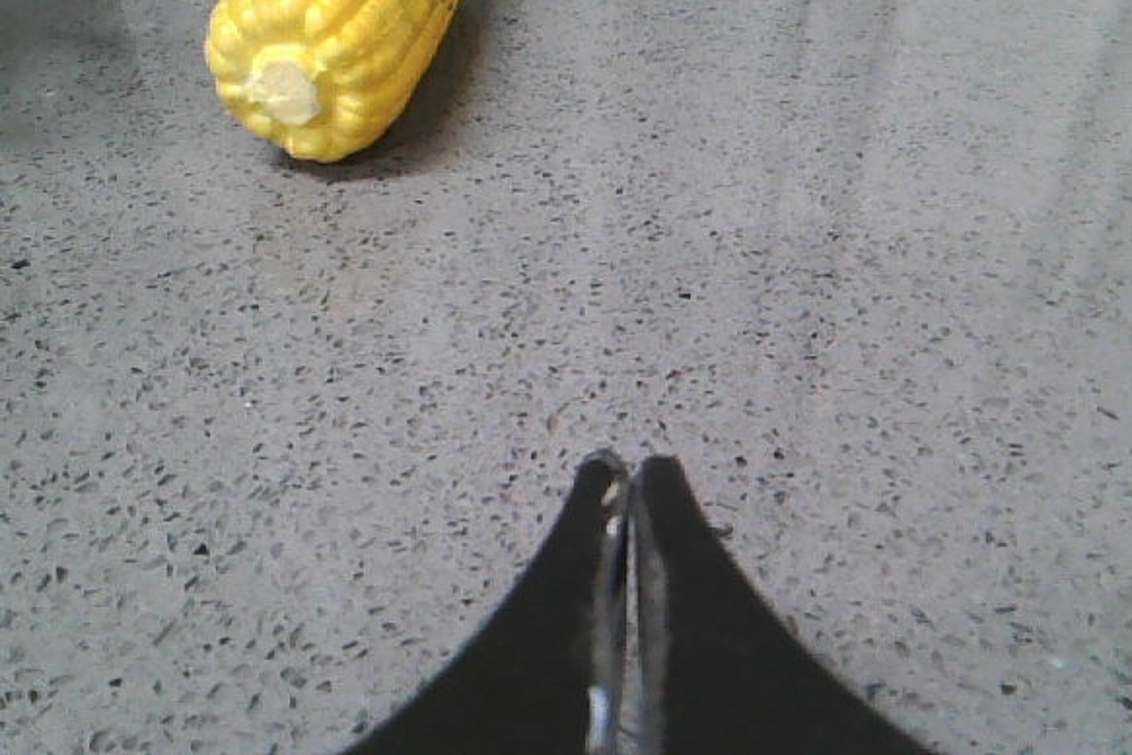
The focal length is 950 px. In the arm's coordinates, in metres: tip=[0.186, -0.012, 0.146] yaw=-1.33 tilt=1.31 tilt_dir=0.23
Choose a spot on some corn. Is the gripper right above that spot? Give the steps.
Corn: at (345, 10)
Going straight down, the gripper lands at: (629, 713)
Offset right in the picture ~ -0.066 m
Offset up in the picture ~ 0.149 m
Picture right, in the arm's axes = (cos(yaw), sin(yaw)) = (cos(-1.33), sin(-1.33)) = (0.238, -0.971)
Picture up, in the arm's axes = (-sin(yaw), cos(yaw)) = (0.971, 0.238)
Move = offset right * picture right + offset up * picture up = -0.066 * (0.238, -0.971) + 0.149 * (0.971, 0.238) = (0.129, 0.100) m
New position = tip + move = (0.186, -0.012) + (0.129, 0.100) = (0.315, 0.088) m
Distance to move = sqrt(0.129**2 + 0.100**2) = 0.163 m
Lined up (within 0.02 m)? 0.163 >= 0.02, so no
